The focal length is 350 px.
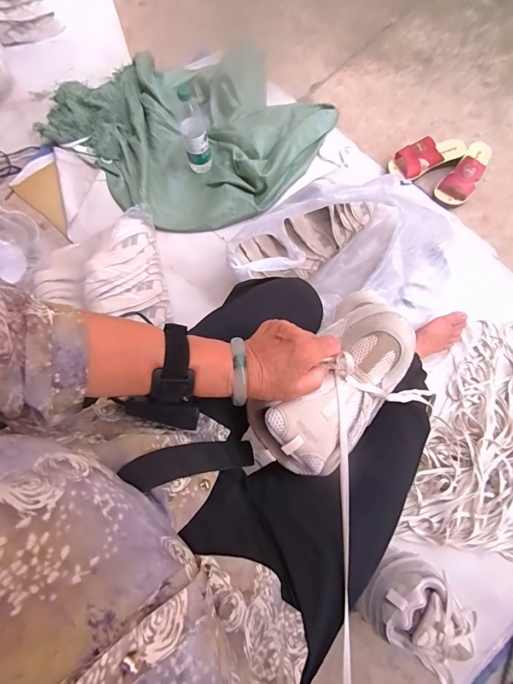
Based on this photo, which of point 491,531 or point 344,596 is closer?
point 344,596

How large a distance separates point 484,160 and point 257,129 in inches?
24.89

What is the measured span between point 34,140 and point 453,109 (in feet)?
4.046

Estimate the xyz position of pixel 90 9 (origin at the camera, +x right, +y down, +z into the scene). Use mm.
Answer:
(-552, -1105, 1181)

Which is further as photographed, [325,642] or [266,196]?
[266,196]

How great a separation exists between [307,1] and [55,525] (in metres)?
1.651

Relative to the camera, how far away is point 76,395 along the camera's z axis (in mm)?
279

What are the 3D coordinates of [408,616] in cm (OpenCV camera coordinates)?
(23.3, 41.9, 54.3)

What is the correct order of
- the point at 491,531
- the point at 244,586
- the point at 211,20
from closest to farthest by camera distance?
the point at 244,586 < the point at 491,531 < the point at 211,20

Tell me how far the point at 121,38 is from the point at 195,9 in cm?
26.6

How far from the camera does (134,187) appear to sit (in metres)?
0.926

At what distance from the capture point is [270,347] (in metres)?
0.340

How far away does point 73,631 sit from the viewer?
0.153 meters

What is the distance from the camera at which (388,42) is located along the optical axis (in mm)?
1161

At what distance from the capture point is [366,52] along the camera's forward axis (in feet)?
3.756

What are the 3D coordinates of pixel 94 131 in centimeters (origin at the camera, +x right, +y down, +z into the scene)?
(-44.9, -58.4, 98.2)

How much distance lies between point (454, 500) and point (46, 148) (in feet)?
4.414

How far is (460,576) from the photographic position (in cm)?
71.0

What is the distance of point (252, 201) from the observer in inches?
36.31

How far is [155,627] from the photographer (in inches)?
6.85

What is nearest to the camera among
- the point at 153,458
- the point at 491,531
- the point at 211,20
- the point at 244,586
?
the point at 244,586

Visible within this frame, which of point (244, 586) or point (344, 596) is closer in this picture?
point (244, 586)

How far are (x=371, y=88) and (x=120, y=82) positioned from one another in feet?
2.485
